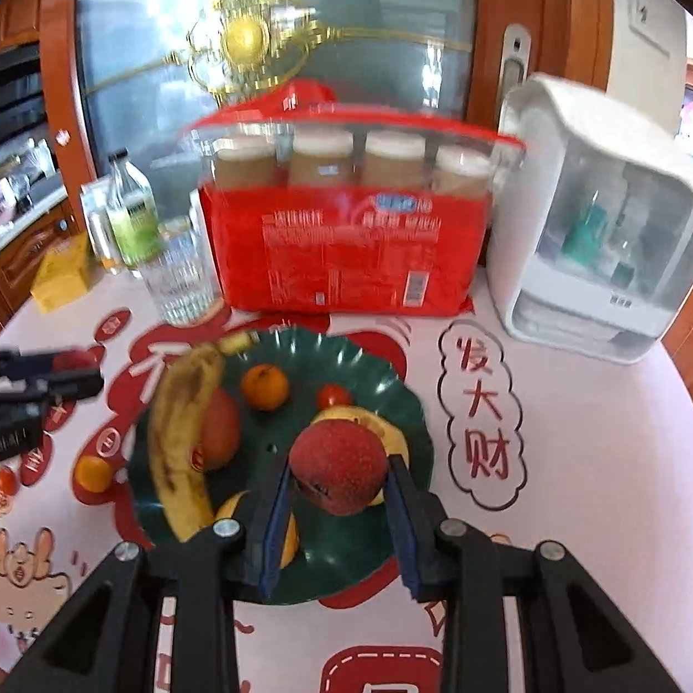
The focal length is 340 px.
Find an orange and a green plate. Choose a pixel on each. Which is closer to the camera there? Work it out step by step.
Orange: pixel (264, 385), depth ~ 26.5 cm
Green plate: pixel (341, 550), depth ~ 20.6 cm
Compare the depths: 20.6 < 26.5
Closer: green plate
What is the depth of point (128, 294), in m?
0.409
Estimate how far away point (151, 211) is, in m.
0.387
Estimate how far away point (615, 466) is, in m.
0.250
